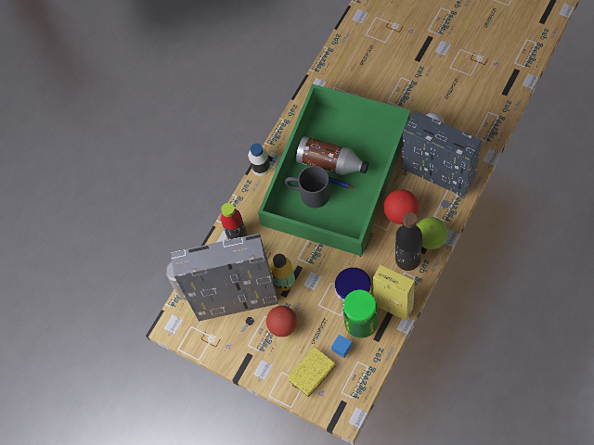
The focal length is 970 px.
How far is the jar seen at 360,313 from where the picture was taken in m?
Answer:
2.14 m
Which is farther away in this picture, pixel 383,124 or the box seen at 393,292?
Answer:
pixel 383,124
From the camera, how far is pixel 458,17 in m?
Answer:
2.59 m
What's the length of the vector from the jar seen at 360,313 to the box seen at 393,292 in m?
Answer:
0.09 m
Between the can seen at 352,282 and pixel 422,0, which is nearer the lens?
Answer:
the can seen at 352,282
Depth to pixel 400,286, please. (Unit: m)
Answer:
2.10 m
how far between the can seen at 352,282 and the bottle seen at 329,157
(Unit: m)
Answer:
0.32 m
